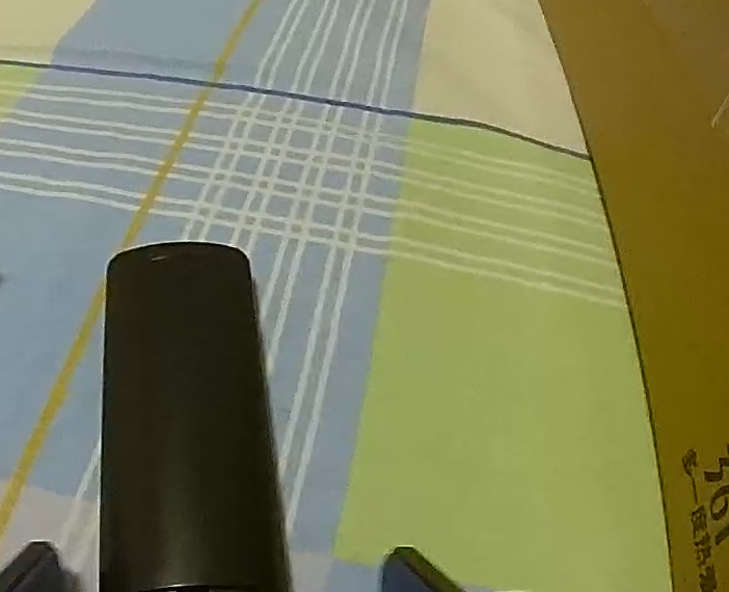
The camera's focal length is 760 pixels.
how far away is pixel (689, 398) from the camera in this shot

18.4 cm.

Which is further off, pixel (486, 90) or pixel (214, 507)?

Pixel (486, 90).

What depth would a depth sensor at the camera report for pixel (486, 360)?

21.1 cm.

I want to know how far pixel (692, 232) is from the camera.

19.2 cm.

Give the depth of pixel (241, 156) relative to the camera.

25.4 cm.

